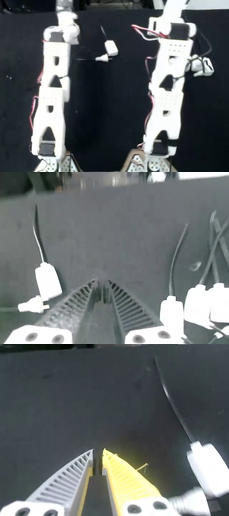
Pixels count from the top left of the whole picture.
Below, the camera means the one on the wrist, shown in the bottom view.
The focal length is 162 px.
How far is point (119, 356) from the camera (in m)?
0.213
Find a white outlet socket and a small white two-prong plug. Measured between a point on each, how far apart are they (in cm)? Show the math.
White outlet socket: pixel (210, 468), depth ≈ 18.0 cm
Small white two-prong plug: pixel (186, 505), depth ≈ 17.0 cm
Gap in the image plane ≈ 4.9 cm
Depth gap = 18.0 - 17.0 = 1.0 cm
Straight-line distance = √(gap in the image plane² + depth gap²) = √(4.9² + 1.0²) = 5.0 cm
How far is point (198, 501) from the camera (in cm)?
16.9
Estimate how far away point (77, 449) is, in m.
0.183
